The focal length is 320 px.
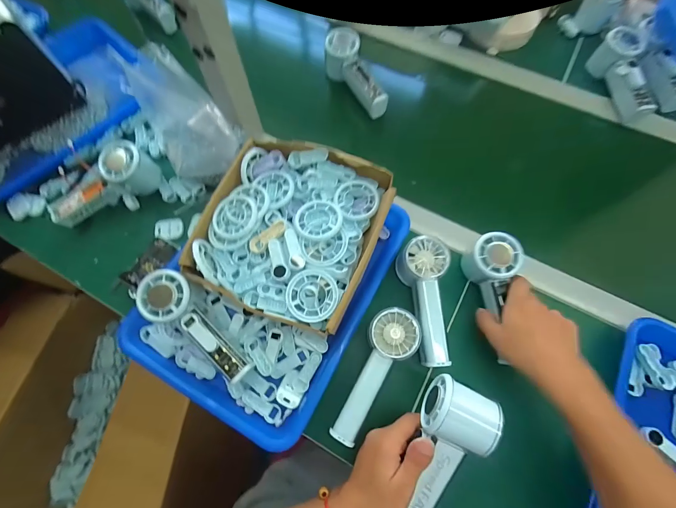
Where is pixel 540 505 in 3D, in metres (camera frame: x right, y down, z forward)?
(0.216, 0.268, 0.342)

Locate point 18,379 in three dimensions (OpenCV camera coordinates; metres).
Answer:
(-0.602, 0.237, 0.604)

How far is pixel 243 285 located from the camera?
0.375 metres

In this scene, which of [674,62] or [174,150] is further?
[674,62]

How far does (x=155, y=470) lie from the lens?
0.595m

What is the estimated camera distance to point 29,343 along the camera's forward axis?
25.81 inches

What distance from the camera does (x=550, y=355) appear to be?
1.003 ft

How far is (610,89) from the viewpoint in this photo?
51.7 cm

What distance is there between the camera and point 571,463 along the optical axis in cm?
34.2

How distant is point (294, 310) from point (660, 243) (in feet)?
2.863

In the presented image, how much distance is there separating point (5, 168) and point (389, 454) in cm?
68.9

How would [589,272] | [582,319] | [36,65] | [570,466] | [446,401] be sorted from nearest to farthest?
1. [446,401]
2. [570,466]
3. [582,319]
4. [36,65]
5. [589,272]

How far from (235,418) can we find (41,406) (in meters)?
0.554

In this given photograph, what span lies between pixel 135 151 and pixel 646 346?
2.263 feet

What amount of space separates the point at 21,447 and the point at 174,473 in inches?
14.15

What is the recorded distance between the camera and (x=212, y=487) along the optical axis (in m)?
0.505

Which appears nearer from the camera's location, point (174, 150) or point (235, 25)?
point (174, 150)

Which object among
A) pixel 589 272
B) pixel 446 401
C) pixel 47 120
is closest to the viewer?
pixel 446 401

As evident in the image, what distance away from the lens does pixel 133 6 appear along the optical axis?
24.68 inches

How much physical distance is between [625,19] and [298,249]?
72.7 centimetres

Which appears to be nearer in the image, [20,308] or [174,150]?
[174,150]

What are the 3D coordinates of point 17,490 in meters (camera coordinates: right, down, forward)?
(-0.595, 0.438, 0.595)

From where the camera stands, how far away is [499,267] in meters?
0.382
